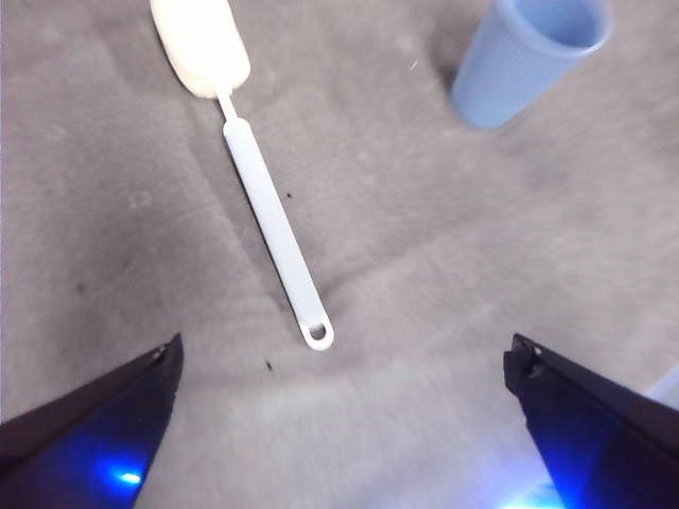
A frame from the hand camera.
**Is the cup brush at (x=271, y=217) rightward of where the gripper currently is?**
Nope.

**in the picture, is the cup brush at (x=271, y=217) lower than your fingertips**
Nope.

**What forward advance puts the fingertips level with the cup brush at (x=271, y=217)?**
Around 0.202 m.

